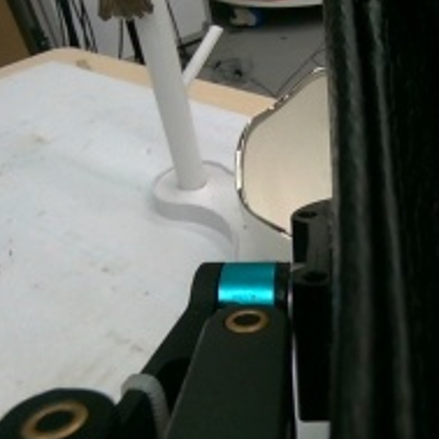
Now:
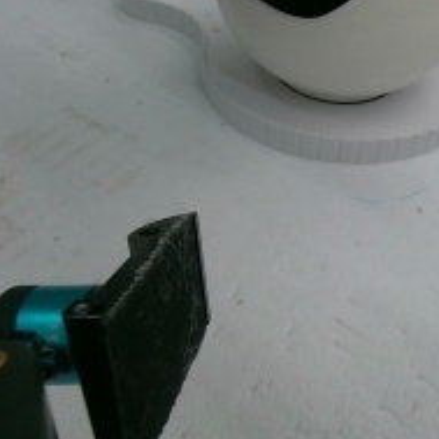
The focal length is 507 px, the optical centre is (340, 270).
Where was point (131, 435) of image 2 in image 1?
on the gripper
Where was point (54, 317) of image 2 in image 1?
on the gripper
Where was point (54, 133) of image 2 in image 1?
[99, 365]
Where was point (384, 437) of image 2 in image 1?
out of view
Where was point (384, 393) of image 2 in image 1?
out of view
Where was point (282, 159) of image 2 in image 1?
hidden
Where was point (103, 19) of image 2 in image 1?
[139, 224]
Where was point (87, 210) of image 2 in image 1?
out of view
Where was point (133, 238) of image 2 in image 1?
on the gripper
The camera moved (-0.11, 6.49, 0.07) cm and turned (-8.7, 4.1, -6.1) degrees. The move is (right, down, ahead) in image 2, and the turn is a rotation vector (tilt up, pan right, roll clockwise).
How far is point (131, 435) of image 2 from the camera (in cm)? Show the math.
Same point in image 1: it moves with the camera, so can't triangulate
Estimated depth: about 7.8 cm
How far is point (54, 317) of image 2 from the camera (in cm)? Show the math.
Same point in image 1: it moves with the camera, so can't triangulate
Estimated depth: about 8.1 cm
